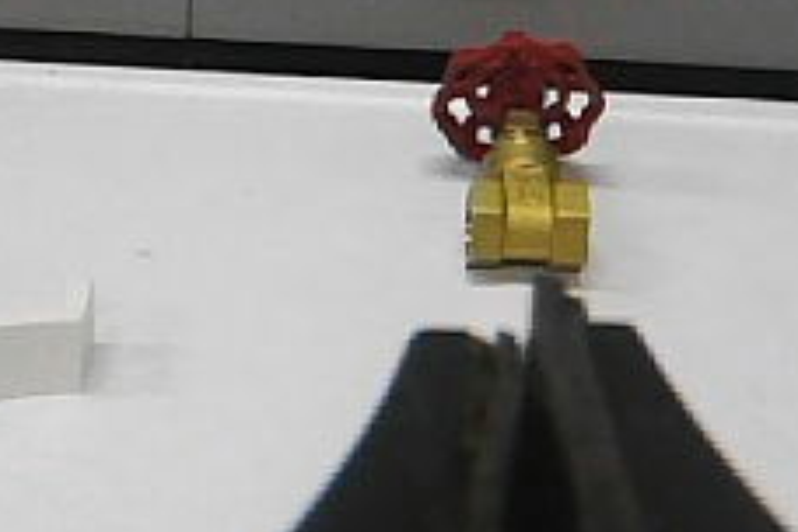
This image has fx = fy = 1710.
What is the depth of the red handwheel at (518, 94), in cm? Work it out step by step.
True span ≈ 5.2 cm
Edges: (435, 98), (603, 91)
Span in pixels = √((603 − 435)² + (98 − 91)²) = 168 px
Depth = focal length × true span / span in pixels = 1710 × 5.2 / 168 = 52.9 cm
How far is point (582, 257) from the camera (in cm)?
48.5
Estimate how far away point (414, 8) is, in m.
0.591
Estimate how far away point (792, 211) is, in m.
0.536
